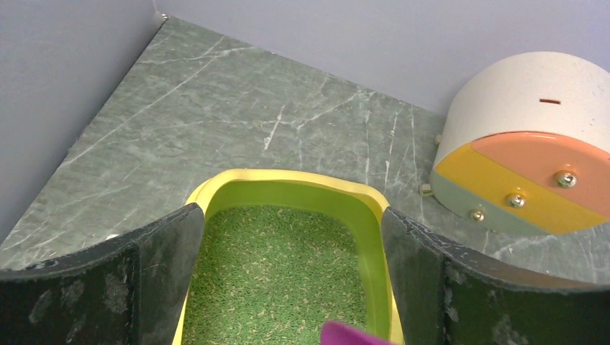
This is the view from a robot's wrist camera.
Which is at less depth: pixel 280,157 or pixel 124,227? pixel 124,227
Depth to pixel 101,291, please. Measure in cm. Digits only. 7.5
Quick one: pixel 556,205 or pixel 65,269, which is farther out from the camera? pixel 556,205
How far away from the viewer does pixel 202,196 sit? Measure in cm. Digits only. 35.2
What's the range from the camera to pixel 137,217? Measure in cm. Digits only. 45.5
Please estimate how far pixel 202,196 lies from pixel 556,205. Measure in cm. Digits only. 47.5
